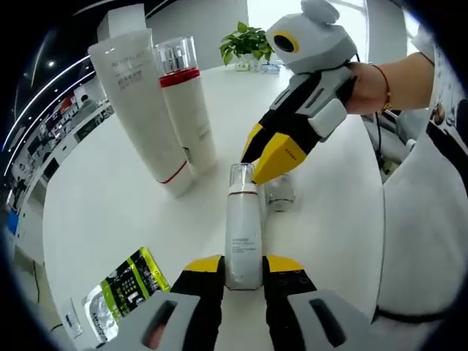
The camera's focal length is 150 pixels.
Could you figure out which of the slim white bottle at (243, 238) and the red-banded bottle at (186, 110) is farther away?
the red-banded bottle

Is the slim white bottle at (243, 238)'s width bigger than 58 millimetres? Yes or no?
no

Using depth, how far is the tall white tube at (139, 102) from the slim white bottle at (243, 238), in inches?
5.2 inches

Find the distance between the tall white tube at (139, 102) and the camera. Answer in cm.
8.9 centimetres

